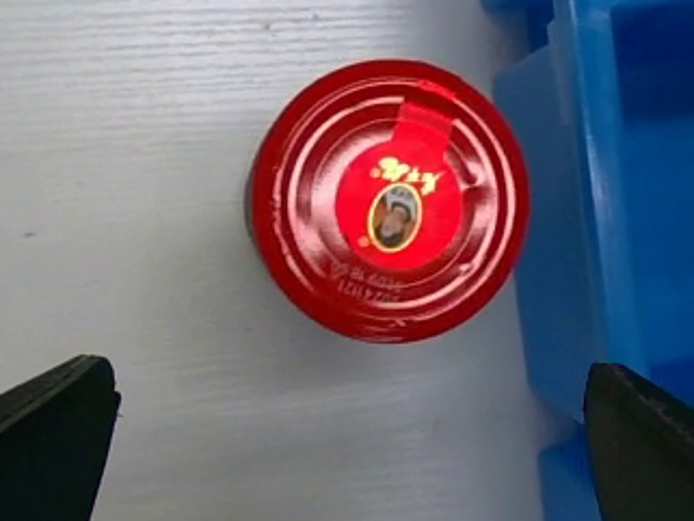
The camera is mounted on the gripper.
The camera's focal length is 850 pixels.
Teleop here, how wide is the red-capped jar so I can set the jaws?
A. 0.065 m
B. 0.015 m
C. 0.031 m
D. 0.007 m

A.

